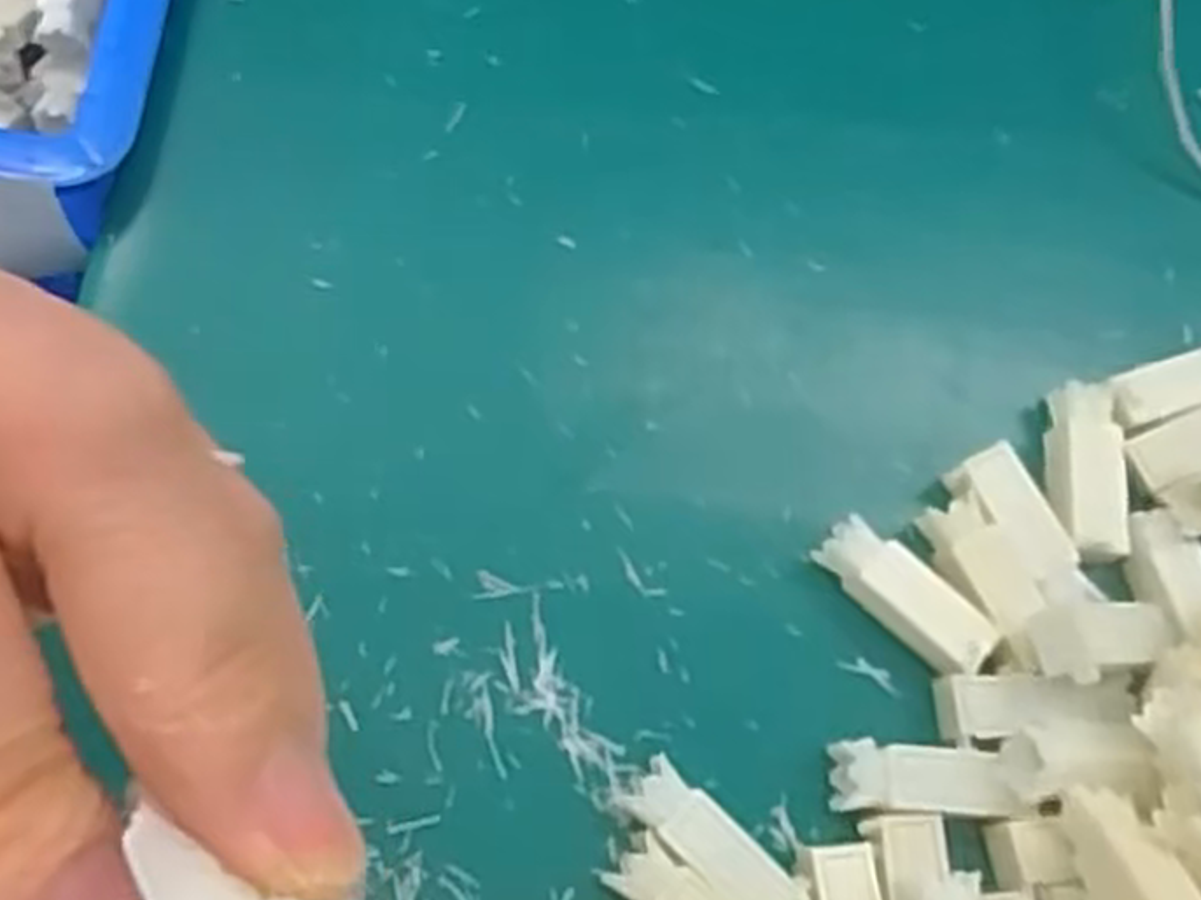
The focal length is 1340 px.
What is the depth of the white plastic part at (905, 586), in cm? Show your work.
Opposite edges: (829, 532), (983, 668)
Real size ≈ 7.0 cm
Size in the image = √((983 − 829)² + (668 − 532)²) = 205 px
Depth = focal length × real size ÷ size in the image = 1340 × 7.0 ÷ 205 = 45.8 cm
